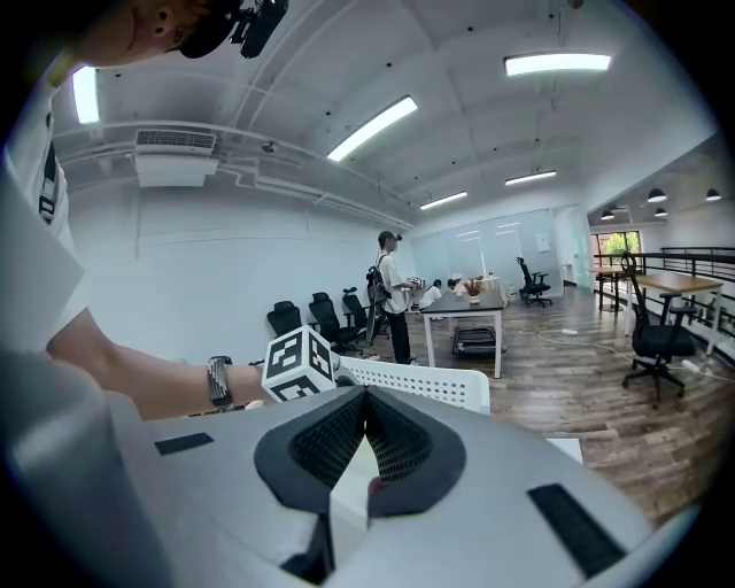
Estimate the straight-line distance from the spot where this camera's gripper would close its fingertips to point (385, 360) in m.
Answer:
2.531

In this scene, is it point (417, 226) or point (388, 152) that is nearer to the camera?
point (388, 152)

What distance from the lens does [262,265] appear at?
2.260 metres

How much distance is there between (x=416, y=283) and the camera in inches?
75.53

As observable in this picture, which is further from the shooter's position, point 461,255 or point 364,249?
point 461,255

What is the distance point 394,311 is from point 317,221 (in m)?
2.314

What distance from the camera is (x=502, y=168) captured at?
10.309ft

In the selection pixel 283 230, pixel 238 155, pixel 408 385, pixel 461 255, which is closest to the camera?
pixel 408 385

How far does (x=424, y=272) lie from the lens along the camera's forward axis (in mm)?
5257

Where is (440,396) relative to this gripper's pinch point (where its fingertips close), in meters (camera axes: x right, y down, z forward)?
(0.139, 0.132, 0.174)

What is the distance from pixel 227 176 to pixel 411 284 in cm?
304.4

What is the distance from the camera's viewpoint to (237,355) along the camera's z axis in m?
1.879

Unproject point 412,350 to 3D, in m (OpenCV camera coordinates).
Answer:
(0.685, 0.847, 2.592)

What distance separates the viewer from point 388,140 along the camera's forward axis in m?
2.456

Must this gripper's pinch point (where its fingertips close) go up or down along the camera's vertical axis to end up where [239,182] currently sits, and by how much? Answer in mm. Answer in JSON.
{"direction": "up", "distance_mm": 1516}

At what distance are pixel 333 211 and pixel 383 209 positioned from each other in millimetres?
1561

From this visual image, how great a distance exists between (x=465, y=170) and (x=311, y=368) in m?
4.964

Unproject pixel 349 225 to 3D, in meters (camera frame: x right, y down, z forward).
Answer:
(-0.419, -1.554, 3.625)

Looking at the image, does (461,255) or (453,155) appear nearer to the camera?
(453,155)

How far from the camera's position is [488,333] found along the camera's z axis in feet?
6.886

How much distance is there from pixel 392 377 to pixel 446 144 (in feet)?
13.675

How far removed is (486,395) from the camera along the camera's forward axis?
0.671 feet

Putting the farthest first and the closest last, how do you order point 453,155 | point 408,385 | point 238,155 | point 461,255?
1. point 461,255
2. point 453,155
3. point 238,155
4. point 408,385

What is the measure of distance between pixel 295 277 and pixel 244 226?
108.8 centimetres

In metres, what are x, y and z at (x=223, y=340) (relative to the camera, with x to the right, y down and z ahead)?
(-1.838, 0.556, 1.781)

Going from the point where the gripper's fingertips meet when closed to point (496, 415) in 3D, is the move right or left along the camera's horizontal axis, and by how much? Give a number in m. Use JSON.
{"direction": "right", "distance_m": 1.004}

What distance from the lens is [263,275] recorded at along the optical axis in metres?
2.260
